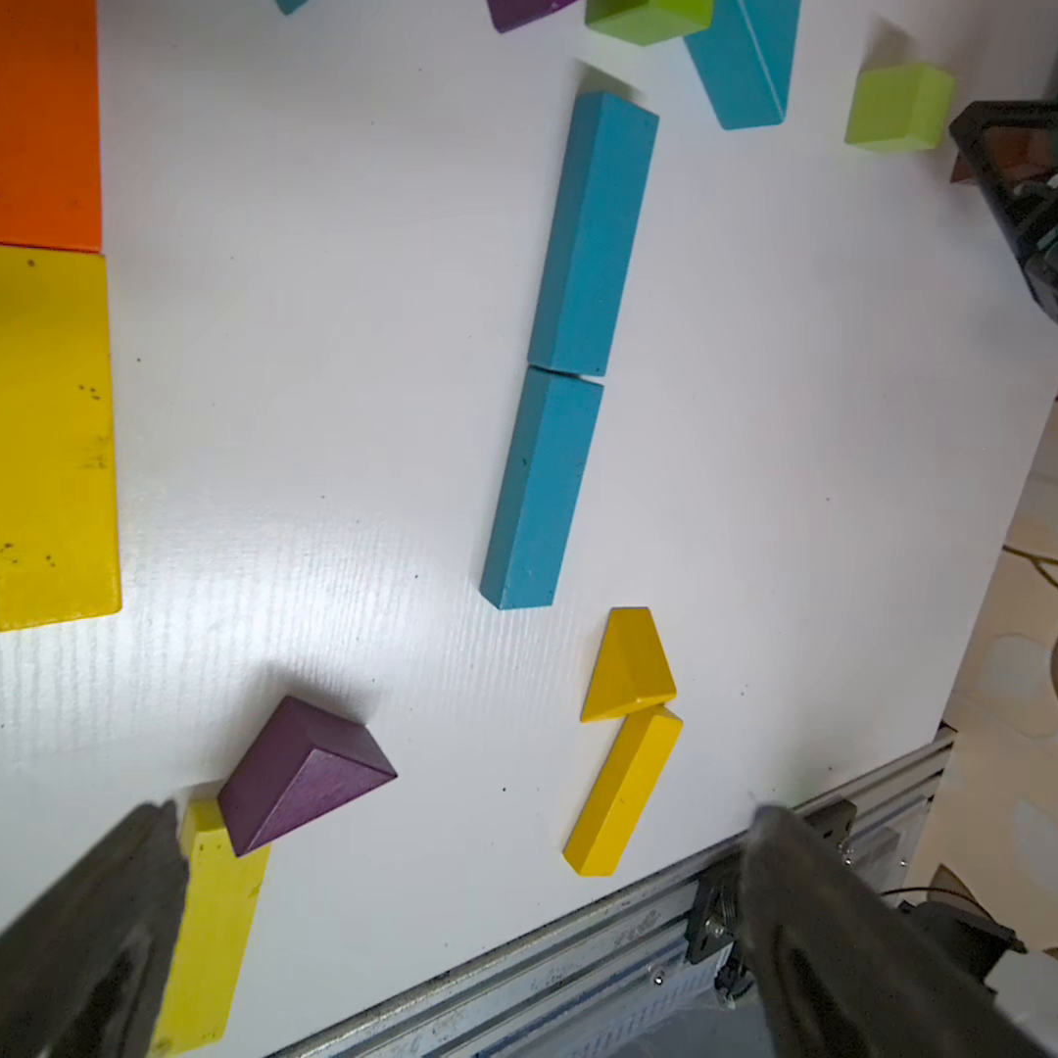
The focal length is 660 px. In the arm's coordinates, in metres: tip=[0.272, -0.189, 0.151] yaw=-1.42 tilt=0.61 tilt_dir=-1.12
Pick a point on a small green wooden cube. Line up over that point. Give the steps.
Small green wooden cube: pixel (899, 109)
Going straight down, the gripper lands at: (217, 526)
Gap right in the picture ~ 0.306 m
Gap up in the picture ~ 0.135 m
Picture right, in the arm's axes = (cos(yaw), sin(yaw)) = (cos(-1.42), sin(-1.42)) = (0.150, -0.989)
Picture up, in the arm's axes = (-sin(yaw), cos(yaw)) = (0.989, 0.150)
Move = gap right * picture right + gap up * picture up = 0.306 * (0.150, -0.989) + 0.135 * (0.989, 0.150) = (0.179, -0.282) m
New position = tip + move = (0.272, -0.189) + (0.179, -0.282) = (0.451, -0.471) m
Length of the move = sqrt(0.179**2 + (-0.282)**2) = 0.334 m
Already lined up (within 0.02 m)? 0.334 >= 0.02, so no
